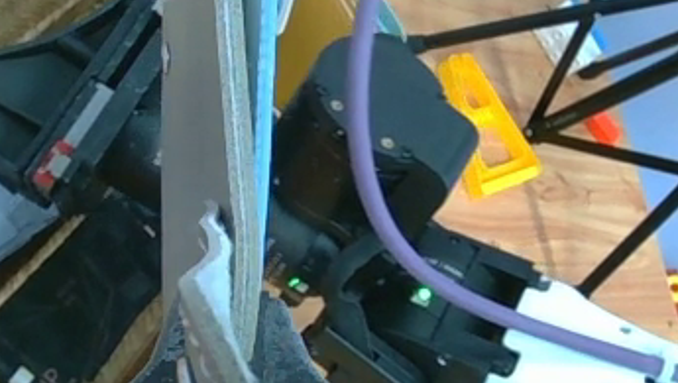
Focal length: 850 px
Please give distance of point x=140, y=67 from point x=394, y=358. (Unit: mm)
157 mm

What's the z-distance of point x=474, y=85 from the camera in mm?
772 mm

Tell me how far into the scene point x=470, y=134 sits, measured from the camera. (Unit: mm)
320 mm

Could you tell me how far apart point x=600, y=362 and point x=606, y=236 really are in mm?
534 mm

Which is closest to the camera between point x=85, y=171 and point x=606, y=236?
point x=85, y=171

